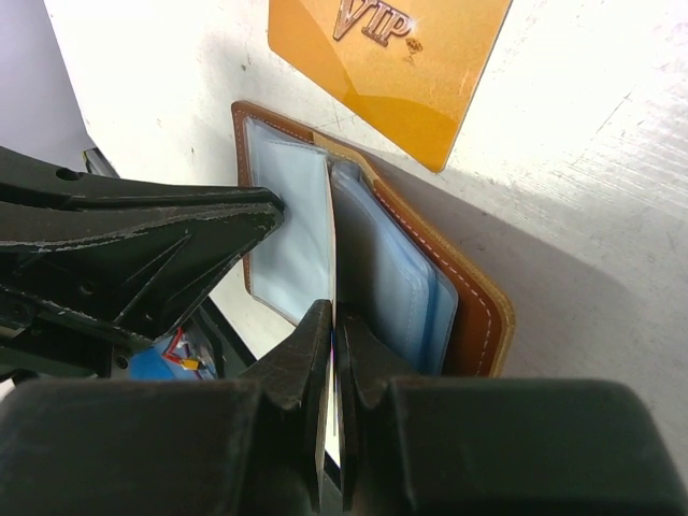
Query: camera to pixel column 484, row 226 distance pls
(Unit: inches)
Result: ~4.3 in.
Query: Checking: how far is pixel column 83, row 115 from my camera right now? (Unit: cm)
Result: ~50.6 cm.
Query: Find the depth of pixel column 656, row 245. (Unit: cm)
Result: ~7.9 cm.
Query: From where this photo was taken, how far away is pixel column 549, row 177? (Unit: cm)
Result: ~9.0 cm.
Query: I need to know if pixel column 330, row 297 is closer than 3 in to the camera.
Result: No.
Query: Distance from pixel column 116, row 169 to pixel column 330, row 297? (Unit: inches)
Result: ~15.8 in.
